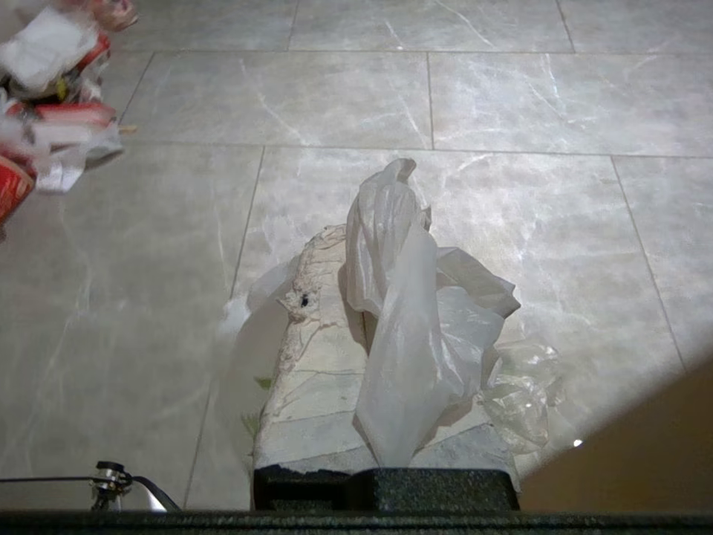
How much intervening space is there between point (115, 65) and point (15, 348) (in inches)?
35.84

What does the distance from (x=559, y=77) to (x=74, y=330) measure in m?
1.319

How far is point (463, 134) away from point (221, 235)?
0.629m

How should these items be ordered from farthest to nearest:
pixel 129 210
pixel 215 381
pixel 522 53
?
pixel 522 53 → pixel 129 210 → pixel 215 381

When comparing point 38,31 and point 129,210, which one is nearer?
point 129,210

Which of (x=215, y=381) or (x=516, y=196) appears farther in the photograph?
(x=516, y=196)

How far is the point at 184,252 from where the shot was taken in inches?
38.63

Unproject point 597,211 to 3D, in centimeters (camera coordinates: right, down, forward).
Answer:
(50.5, -11.8, 106.1)

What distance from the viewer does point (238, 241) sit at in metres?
0.999

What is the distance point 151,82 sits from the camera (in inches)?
51.64

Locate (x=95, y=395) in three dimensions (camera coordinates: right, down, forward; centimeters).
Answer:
(-45.9, 22.5, 80.2)

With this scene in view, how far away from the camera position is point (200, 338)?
2.852 feet

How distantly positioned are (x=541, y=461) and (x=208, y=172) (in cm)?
89.7

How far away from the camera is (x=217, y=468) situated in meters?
0.742

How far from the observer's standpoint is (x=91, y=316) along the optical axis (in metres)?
0.889

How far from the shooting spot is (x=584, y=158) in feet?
3.770

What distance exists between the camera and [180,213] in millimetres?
1040

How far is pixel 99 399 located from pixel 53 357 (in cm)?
13.7

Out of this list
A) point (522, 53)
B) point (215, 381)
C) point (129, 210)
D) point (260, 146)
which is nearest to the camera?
point (215, 381)

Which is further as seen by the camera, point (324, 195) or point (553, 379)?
point (324, 195)

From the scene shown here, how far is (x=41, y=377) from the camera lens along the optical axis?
817 millimetres

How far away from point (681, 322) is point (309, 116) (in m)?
0.912

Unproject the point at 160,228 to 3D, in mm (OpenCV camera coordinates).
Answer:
(-430, -85, 1014)
